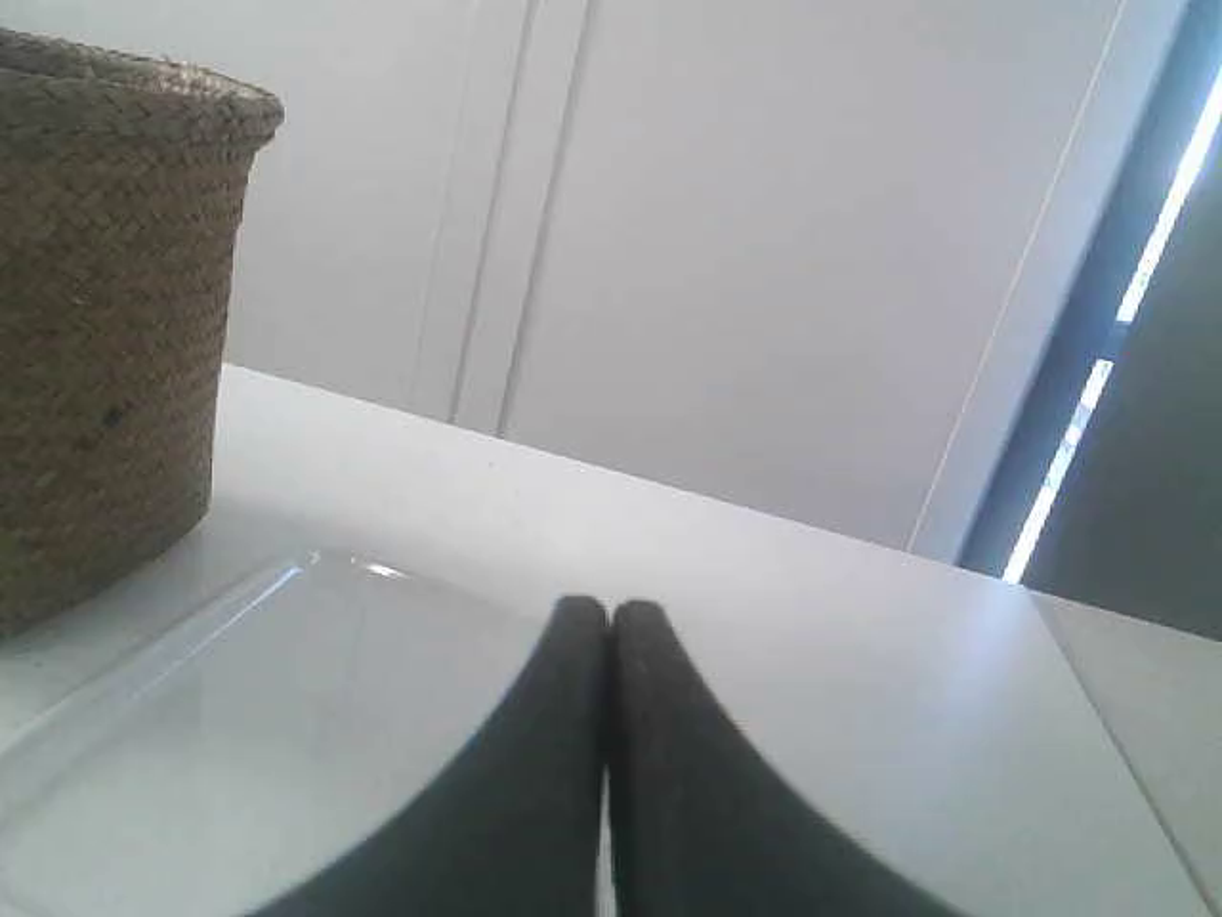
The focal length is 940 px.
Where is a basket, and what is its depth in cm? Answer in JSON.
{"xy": [125, 151], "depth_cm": 36.7}
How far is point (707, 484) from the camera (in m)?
0.940
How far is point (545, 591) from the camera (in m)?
0.561
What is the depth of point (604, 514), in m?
0.678
